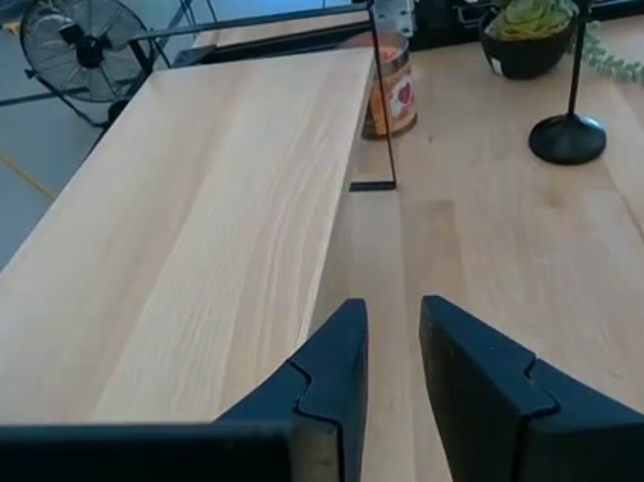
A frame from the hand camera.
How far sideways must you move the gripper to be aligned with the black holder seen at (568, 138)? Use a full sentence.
The sideways correction needed to align the end effector with the black holder seen at (568, 138) is 20.1 centimeters to the right.
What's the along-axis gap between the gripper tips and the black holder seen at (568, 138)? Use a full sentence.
The fingertips would draw level with the black holder seen at (568, 138) after a forward move of 37.1 centimeters.
